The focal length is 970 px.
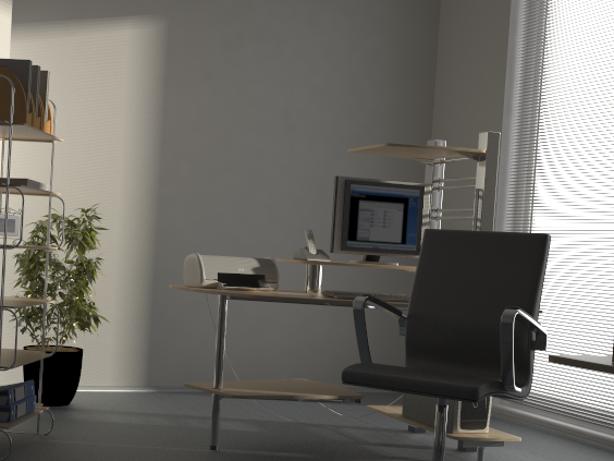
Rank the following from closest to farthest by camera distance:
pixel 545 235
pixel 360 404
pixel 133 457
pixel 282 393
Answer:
pixel 545 235, pixel 133 457, pixel 282 393, pixel 360 404

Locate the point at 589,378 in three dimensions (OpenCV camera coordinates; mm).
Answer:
(1582, 835, 5518)

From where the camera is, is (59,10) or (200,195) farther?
(200,195)

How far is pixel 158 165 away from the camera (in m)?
6.01

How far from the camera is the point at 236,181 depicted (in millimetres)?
6234

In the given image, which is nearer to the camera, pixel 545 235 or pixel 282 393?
pixel 545 235

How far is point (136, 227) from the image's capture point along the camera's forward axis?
5.95 m

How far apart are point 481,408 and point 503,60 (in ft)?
8.35

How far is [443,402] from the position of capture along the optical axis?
3.43 m

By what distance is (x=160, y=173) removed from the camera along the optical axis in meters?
6.02

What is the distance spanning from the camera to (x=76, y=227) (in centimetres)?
542

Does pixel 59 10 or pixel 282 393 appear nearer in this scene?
pixel 282 393

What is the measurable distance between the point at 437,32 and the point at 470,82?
588 mm

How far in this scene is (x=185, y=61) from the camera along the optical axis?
20.0 feet

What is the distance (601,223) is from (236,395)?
97.3 inches

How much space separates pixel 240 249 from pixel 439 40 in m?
2.05

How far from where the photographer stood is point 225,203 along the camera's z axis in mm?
6203

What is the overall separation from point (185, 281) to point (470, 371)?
1.54 meters

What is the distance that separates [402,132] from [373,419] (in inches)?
84.6

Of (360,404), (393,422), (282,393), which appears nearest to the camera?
(282,393)

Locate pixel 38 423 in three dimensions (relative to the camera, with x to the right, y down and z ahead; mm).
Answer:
(-1253, 899, 4393)

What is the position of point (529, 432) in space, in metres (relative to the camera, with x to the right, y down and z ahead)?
(1.25, 1.13, 5.47)

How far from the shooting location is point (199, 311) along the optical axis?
613 cm
